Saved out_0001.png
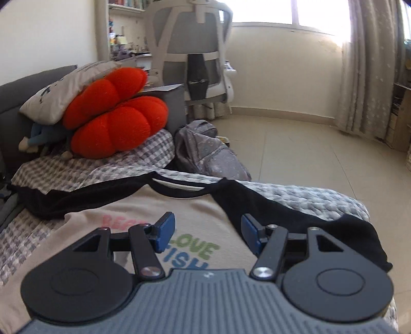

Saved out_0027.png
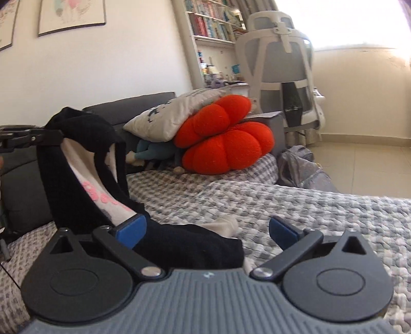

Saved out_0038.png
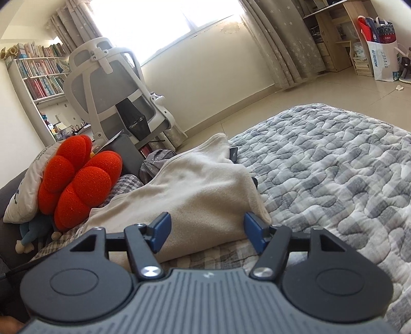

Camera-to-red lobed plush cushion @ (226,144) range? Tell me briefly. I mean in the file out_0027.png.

About 24.3 in from the camera.

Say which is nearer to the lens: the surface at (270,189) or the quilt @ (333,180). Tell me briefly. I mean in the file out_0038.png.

Should be the quilt @ (333,180).

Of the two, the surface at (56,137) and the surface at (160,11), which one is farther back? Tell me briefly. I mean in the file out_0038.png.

The surface at (160,11), I'd say.

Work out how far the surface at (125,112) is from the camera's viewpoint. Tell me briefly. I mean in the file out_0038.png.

38.0 in.

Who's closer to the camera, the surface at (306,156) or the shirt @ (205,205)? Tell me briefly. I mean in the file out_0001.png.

the shirt @ (205,205)

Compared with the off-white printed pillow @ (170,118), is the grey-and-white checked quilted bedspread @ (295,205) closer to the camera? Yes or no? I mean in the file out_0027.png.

yes

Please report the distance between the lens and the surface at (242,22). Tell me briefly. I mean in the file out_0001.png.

Roughly 62.6 in from the viewpoint.

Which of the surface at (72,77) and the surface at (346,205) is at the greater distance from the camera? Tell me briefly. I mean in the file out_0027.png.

Looks like the surface at (72,77).

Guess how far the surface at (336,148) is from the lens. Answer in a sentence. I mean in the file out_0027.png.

Its depth is about 64.4 in.

